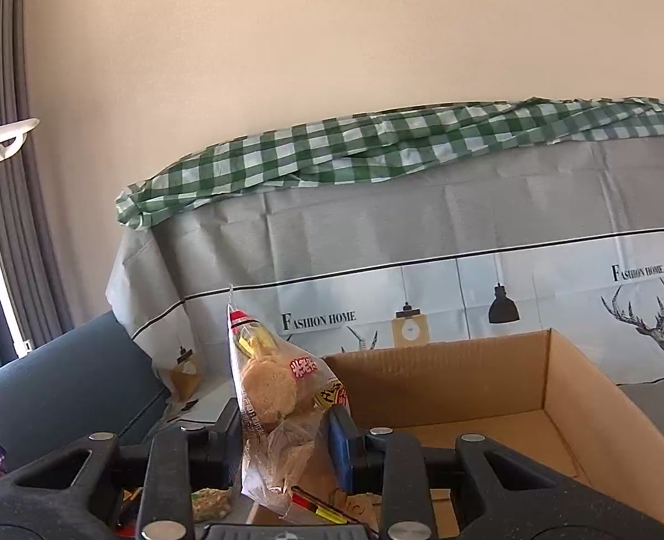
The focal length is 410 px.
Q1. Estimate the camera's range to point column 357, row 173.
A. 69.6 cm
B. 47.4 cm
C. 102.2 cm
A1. A.

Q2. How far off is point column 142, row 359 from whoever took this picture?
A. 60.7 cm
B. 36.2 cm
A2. A.

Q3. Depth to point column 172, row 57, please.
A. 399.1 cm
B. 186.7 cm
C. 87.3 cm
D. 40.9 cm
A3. C.

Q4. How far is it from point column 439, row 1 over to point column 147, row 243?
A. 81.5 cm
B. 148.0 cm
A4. A.

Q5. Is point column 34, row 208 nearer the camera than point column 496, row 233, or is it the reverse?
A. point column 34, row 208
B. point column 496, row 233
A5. B.

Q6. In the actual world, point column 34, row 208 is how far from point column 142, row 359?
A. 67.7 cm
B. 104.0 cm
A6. A.

